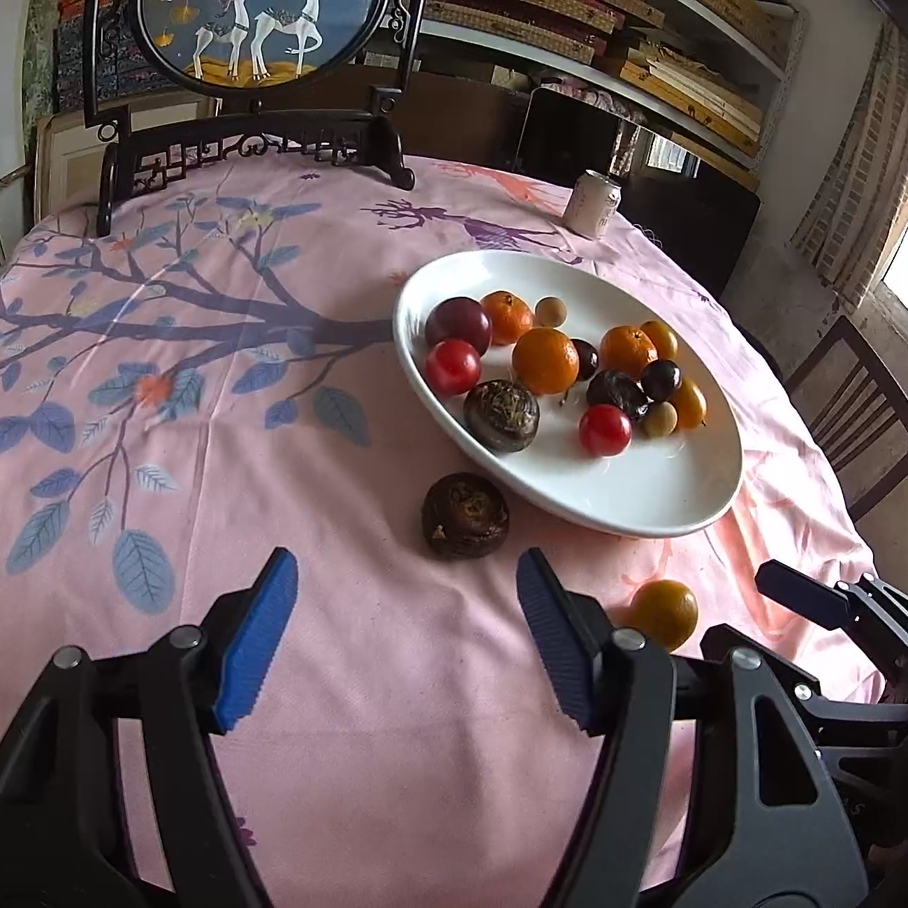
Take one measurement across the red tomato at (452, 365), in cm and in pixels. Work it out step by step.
True size ≈ 3.1 cm
Edge pixels: (452, 339), (452, 396)
Apparent size = 396 - 339 = 57 px
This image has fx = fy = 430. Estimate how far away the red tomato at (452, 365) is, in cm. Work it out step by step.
Distance from the camera = focal length · true size / apparent size = 430 · 3.1 / 57 = 23.4 cm
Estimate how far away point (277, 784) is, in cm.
11.2
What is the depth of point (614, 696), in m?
0.06
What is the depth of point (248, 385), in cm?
22.7
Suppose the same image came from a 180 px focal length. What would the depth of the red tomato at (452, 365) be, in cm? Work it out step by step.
Distance from the camera = focal length · true size / apparent size = 180 · 3.1 / 57 = 9.8 cm
